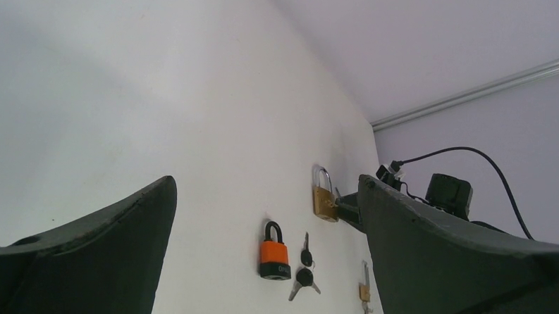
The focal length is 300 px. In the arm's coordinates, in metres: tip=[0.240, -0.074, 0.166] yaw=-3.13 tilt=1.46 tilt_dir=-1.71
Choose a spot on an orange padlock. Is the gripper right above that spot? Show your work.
Orange padlock: at (275, 269)
Going straight down, the gripper lands at: (101, 230)
Gap right in the image ~ 0.203 m
Gap up in the image ~ -0.012 m
Image right, in the arm's axes = (cos(yaw), sin(yaw)) = (cos(-3.13), sin(-3.13)) = (-1.000, -0.012)
Image up, in the arm's axes = (-sin(yaw), cos(yaw)) = (0.012, -1.000)
Move = gap right * image right + gap up * image up = 0.203 * (-1.000, -0.012) + (-0.012) * (0.012, -1.000) = (-0.203, 0.010) m
Target = tip + move = (0.240, -0.074) + (-0.203, 0.010) = (0.037, -0.064) m
Length of the move = sqrt((-0.203)**2 + 0.010**2) = 0.203 m
Lined up (within 0.02 m)? 0.203 >= 0.02, so no
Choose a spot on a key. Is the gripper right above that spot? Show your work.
Key: at (306, 255)
Going straight down, the gripper lands at: (101, 230)
Gap right in the image ~ 0.306 m
Gap up in the image ~ 0.017 m, ignoring height (the point only appears below the landing spot because of the viewpoint)
Image right, in the arm's axes = (cos(yaw), sin(yaw)) = (cos(-3.13), sin(-3.13)) = (-1.000, -0.012)
Image up, in the arm's axes = (-sin(yaw), cos(yaw)) = (0.012, -1.000)
Move = gap right * image right + gap up * image up = 0.306 * (-1.000, -0.012) + 0.017 * (0.012, -1.000) = (-0.306, -0.021) m
Target = tip + move = (0.240, -0.074) + (-0.306, -0.021) = (-0.066, -0.095) m
Length of the move = sqrt((-0.306)**2 + (-0.021)**2) = 0.307 m
Lined up (within 0.02 m)? 0.307 >= 0.02, so no
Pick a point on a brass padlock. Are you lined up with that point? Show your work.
Brass padlock: at (325, 208)
Going straight down, the gripper lands at: (101, 230)
Gap right in the image ~ 0.363 m
Gap up in the image ~ 0.105 m
Image right, in the arm's axes = (cos(yaw), sin(yaw)) = (cos(-3.13), sin(-3.13)) = (-1.000, -0.012)
Image up, in the arm's axes = (-sin(yaw), cos(yaw)) = (0.012, -1.000)
Move = gap right * image right + gap up * image up = 0.363 * (-1.000, -0.012) + 0.105 * (0.012, -1.000) = (-0.362, -0.109) m
Target = tip + move = (0.240, -0.074) + (-0.362, -0.109) = (-0.122, -0.183) m
Length of the move = sqrt((-0.362)**2 + (-0.109)**2) = 0.378 m
Lined up (within 0.02 m)? 0.378 >= 0.02, so no
